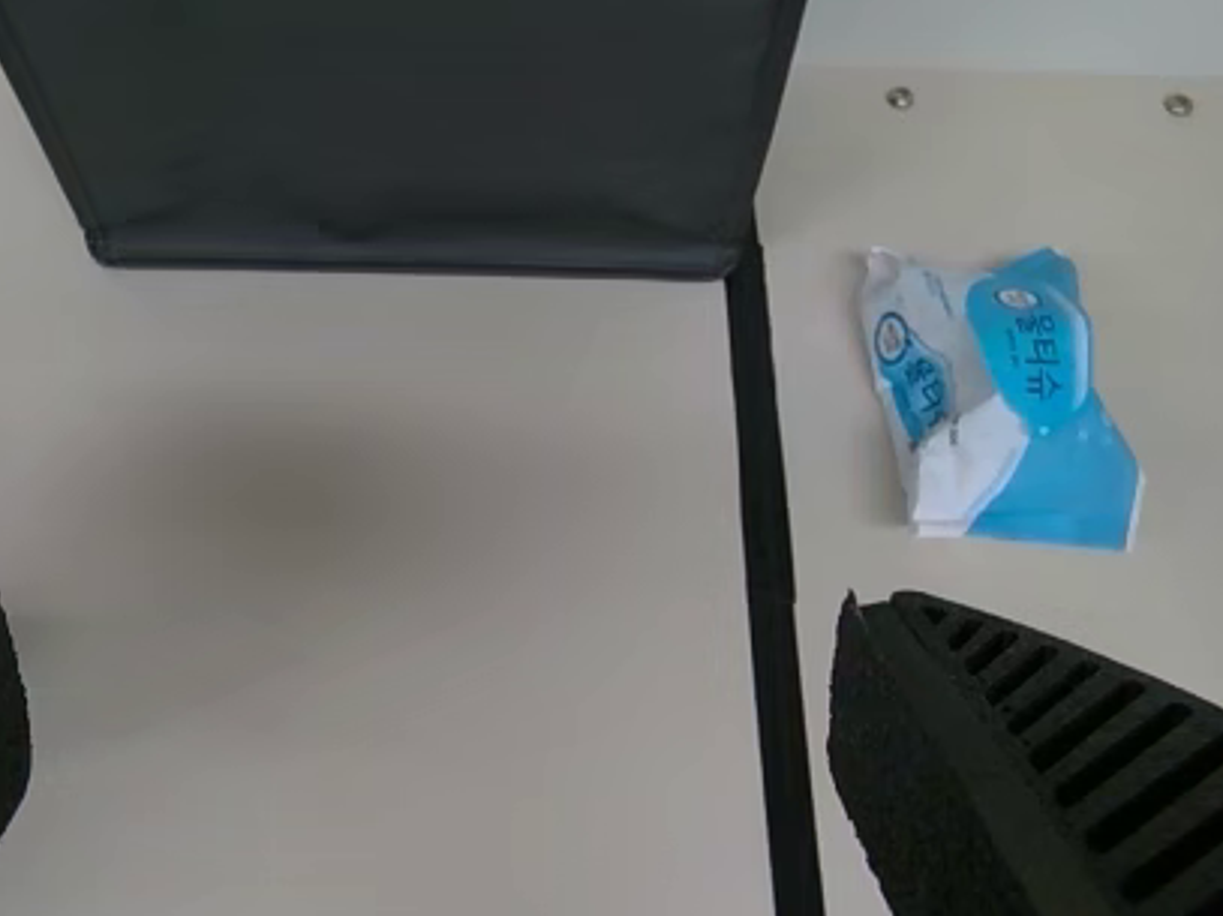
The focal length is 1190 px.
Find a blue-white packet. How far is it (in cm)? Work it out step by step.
Location: (1008, 448)
Opposite edges: (890, 428), (1091, 376)
Size in the image = √((1091 - 890)² + (428 - 376)²) = 208 px
True size ≈ 7.8 cm
Depth = focal length · true size / size in the image = 1190 · 7.8 / 208 = 44.6 cm
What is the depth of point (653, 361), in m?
0.521
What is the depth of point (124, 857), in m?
0.426
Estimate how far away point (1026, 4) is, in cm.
56.8
